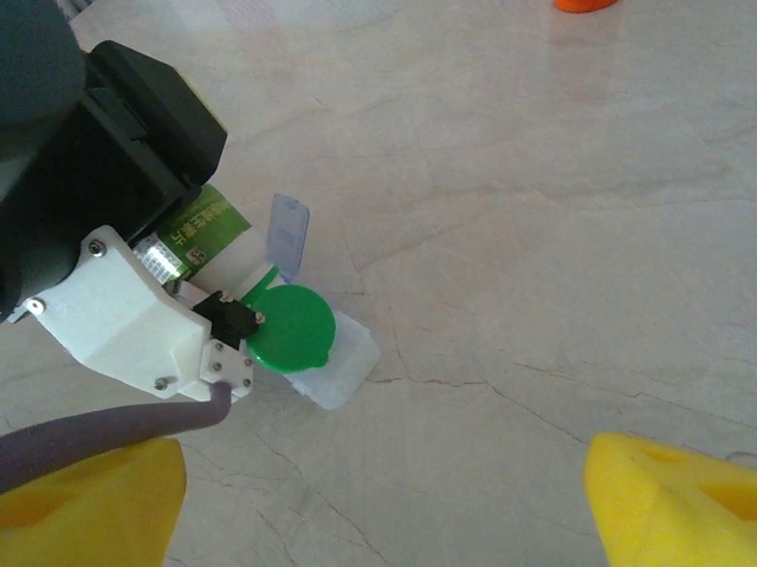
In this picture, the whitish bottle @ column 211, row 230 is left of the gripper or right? left
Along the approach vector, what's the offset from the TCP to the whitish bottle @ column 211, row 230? approx. 11 cm
